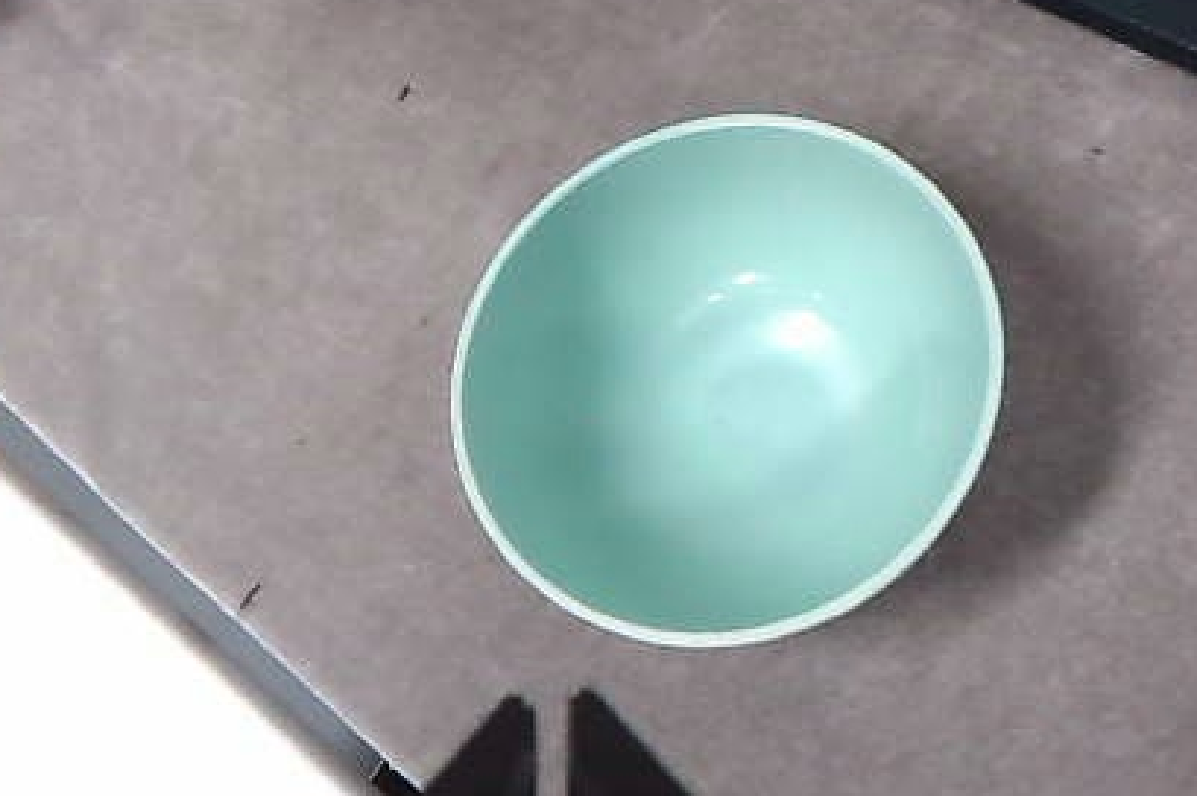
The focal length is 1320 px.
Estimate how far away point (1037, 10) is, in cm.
33.9
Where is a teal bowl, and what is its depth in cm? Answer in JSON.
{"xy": [727, 381], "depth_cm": 33.6}
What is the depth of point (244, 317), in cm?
39.6
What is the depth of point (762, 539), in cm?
31.4
